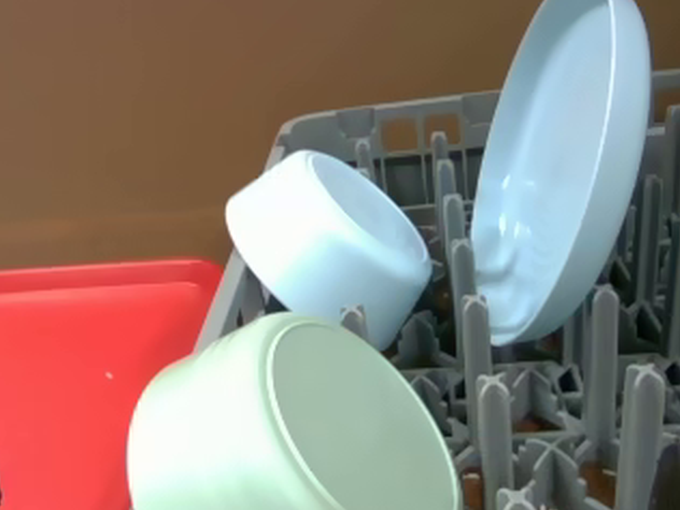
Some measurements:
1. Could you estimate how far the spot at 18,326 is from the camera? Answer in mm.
Close to 509 mm.
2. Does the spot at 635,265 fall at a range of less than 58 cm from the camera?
yes
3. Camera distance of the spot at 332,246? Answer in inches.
Somewhere near 13.1 in.
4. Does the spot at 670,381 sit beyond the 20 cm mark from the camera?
yes
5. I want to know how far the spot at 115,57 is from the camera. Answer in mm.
602 mm from the camera.
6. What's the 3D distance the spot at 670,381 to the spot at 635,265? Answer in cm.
Around 10.2 cm.
